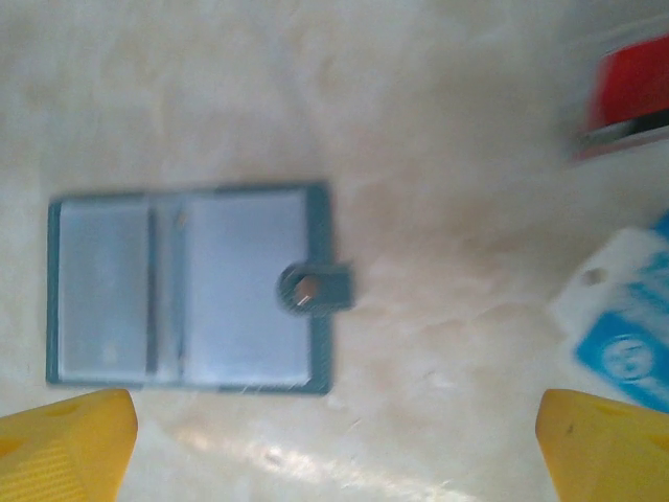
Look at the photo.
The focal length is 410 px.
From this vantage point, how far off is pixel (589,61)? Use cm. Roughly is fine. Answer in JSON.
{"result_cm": 19}
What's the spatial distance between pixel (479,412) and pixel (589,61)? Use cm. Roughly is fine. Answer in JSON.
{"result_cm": 17}
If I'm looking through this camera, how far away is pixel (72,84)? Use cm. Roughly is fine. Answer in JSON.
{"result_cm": 24}
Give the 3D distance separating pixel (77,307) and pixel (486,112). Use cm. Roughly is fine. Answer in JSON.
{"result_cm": 23}
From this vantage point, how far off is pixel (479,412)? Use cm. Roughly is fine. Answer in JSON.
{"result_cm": 19}
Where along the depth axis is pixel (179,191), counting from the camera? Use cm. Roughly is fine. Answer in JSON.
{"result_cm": 22}
